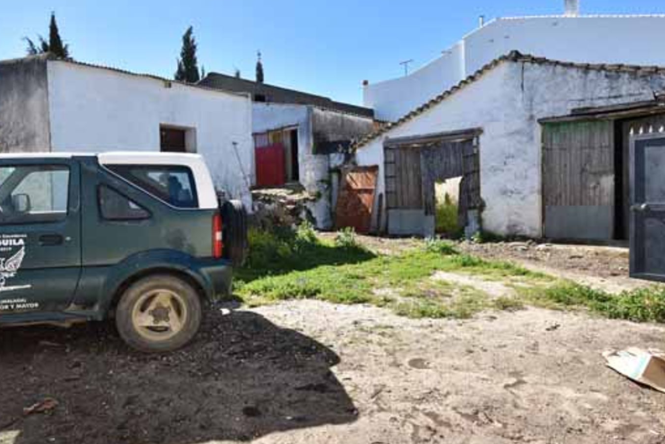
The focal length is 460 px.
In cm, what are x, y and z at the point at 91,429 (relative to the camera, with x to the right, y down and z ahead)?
(-157, 134, 303)

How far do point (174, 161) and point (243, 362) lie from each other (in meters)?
1.94

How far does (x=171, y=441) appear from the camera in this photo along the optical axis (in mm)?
2898

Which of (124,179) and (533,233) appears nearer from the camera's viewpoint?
(124,179)

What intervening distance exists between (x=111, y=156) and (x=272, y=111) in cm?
1623

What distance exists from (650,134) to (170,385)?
6662 millimetres

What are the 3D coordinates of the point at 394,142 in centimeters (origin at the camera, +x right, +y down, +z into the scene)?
(184, -238, 1371)

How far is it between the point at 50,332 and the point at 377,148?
10.9 metres

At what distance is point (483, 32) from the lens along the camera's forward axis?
1996 cm

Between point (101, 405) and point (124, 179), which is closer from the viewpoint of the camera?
point (101, 405)

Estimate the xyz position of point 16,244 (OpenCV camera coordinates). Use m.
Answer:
(-2.63, 0.19, 3.82)

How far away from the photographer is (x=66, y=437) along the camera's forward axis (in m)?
2.93

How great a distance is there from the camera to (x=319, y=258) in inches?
365

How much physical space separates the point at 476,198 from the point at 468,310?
7077mm

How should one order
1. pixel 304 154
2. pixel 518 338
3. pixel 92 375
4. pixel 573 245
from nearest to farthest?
pixel 92 375 < pixel 518 338 < pixel 573 245 < pixel 304 154

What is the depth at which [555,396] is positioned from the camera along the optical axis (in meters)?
3.46

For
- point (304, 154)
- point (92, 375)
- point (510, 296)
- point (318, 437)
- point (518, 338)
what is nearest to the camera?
point (318, 437)

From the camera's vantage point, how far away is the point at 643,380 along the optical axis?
3609mm

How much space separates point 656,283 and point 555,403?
4450mm

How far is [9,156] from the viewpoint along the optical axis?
13.0 ft

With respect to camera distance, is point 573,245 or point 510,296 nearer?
point 510,296

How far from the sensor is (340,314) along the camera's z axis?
555 cm

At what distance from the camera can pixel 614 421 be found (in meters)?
3.12
